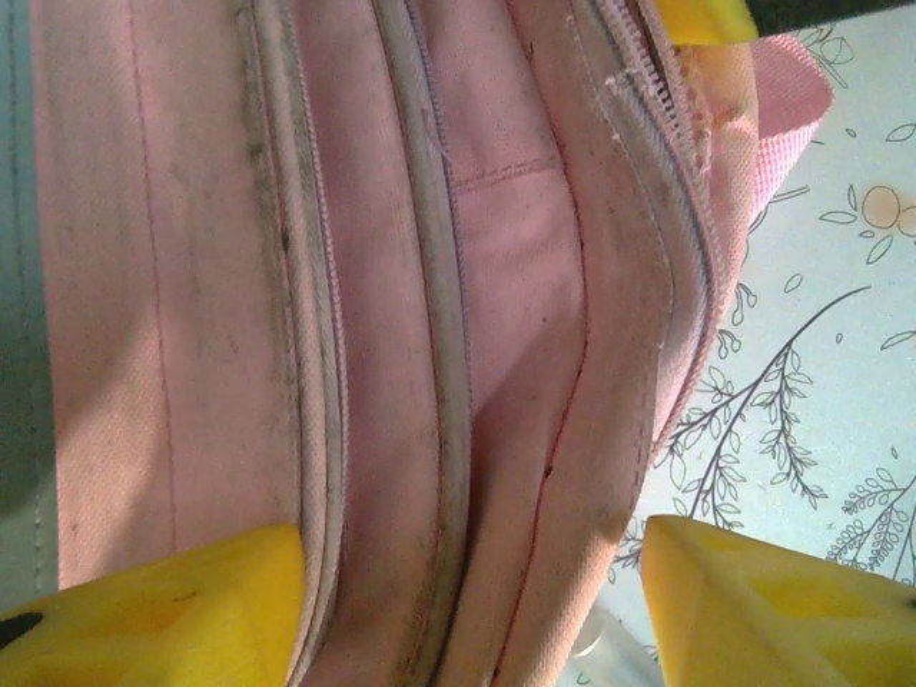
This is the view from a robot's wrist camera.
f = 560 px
Measured from the fingertips, the backpack near (392, 261) is six centimetres away.
